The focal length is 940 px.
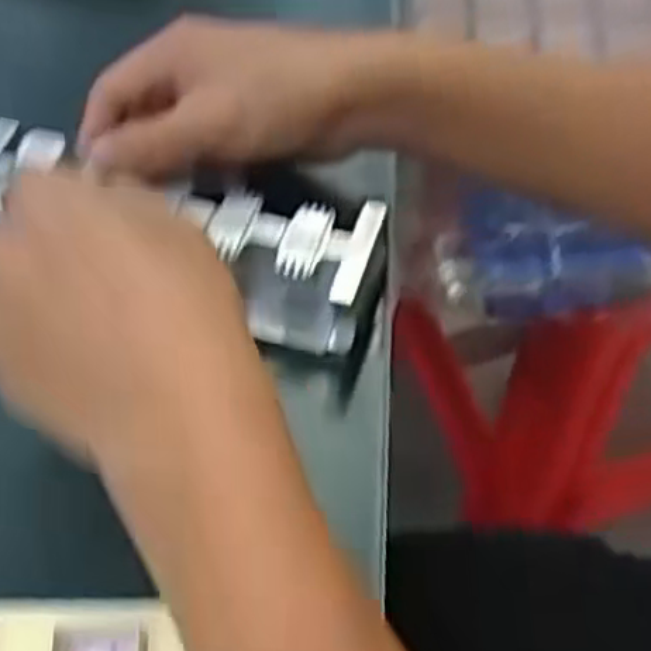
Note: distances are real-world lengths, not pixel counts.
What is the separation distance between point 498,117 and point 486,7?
0.955ft

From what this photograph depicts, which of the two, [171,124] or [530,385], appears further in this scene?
[530,385]

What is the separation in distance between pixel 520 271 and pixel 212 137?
32.7cm

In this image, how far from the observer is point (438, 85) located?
0.41 metres

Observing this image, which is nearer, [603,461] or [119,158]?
[119,158]

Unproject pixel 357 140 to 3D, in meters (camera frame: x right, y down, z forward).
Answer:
(0.014, -0.082, 0.424)

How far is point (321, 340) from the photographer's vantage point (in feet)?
1.35

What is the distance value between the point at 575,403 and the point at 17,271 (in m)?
0.70

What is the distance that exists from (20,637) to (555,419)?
2.226 feet

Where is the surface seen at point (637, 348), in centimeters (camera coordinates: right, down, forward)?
(27.5, 2.2, 83.8)

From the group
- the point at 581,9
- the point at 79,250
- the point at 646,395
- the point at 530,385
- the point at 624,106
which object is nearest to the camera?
the point at 79,250

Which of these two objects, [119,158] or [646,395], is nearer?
[119,158]

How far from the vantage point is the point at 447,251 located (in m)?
0.67

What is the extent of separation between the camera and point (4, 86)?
691 mm

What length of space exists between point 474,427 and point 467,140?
53.8 cm

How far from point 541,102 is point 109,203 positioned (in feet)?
0.68

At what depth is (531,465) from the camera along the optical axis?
37.70 inches

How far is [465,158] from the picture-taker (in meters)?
0.43

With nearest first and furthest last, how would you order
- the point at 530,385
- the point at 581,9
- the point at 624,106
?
the point at 624,106
the point at 581,9
the point at 530,385

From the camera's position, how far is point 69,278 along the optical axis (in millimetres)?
275

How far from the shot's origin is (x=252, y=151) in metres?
0.42

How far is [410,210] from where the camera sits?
2.147ft

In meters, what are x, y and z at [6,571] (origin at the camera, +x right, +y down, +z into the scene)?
(-0.122, 0.094, 0.348)
